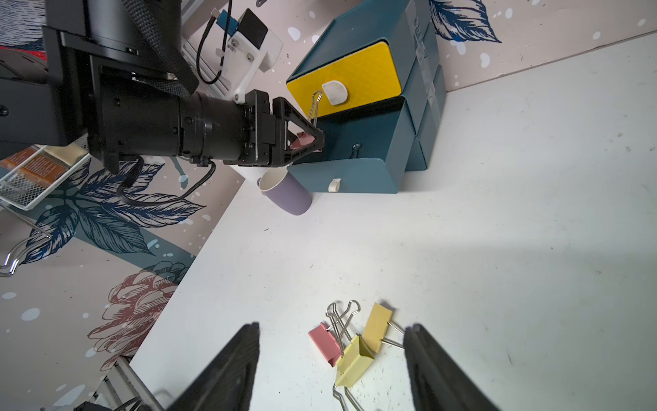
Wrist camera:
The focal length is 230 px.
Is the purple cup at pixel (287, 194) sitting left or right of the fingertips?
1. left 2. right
1.
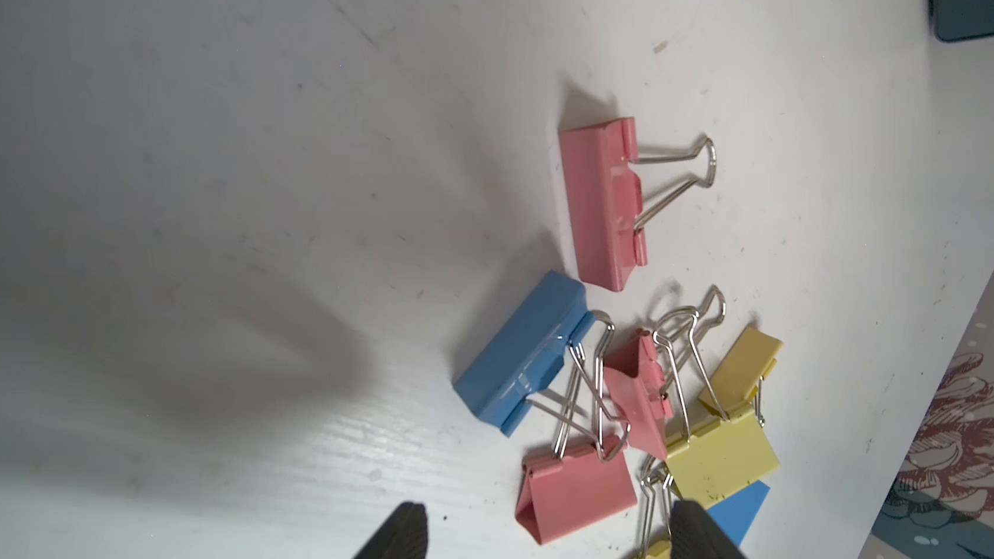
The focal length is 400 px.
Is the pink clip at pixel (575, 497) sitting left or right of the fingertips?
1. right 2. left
1.
